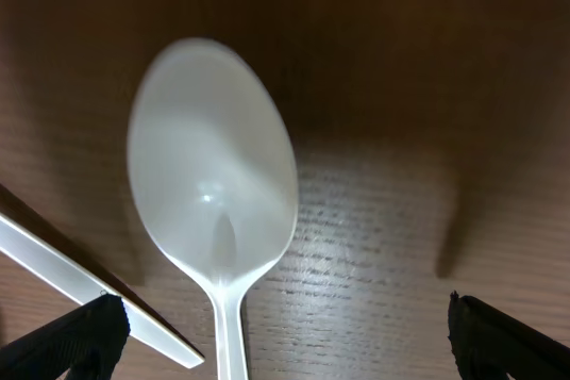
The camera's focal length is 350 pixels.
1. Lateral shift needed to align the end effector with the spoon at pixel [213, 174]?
Left: 16 mm
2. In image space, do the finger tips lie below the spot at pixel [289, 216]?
Yes
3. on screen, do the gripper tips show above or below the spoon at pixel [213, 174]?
Below
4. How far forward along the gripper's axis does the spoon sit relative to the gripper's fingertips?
8 mm
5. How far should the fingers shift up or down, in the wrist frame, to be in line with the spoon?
Up: 39 mm
